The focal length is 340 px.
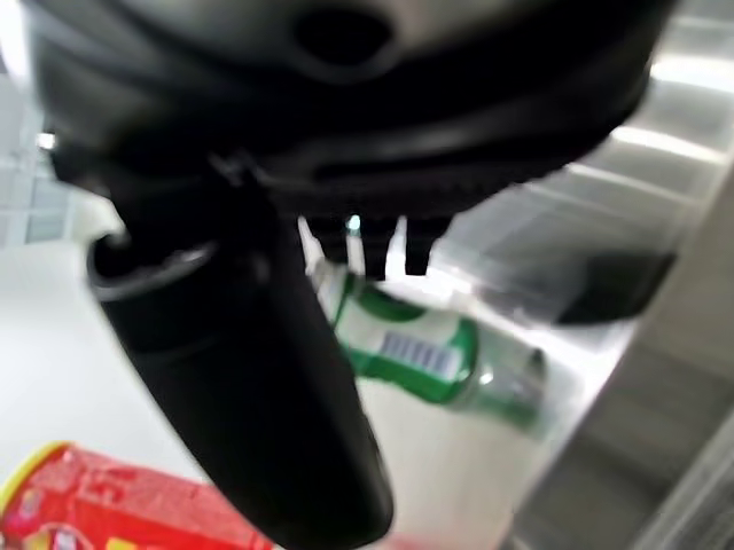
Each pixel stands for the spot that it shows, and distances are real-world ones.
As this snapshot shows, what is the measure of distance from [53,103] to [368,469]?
84 millimetres

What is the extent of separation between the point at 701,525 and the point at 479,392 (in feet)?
0.351

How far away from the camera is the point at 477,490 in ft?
0.600

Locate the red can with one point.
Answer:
(103, 504)

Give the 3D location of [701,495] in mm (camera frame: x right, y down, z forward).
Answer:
(139, 86, 137)

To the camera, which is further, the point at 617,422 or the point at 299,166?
the point at 617,422

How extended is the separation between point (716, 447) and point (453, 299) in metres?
0.122

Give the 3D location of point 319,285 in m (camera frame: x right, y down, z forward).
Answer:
(-0.020, -0.001, 0.150)

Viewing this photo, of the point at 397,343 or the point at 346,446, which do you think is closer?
the point at 346,446

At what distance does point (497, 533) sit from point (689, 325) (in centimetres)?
13.5

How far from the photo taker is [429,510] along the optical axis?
0.200 meters

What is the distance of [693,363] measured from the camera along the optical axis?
136 millimetres

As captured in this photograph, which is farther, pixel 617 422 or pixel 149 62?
pixel 617 422

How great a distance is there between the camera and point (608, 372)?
15.4 centimetres

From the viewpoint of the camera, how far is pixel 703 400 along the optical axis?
13.5cm

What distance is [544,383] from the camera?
0.532 ft

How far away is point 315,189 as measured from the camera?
6.3 cm

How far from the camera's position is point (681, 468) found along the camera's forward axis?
0.459ft

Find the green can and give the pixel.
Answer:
[426, 356]
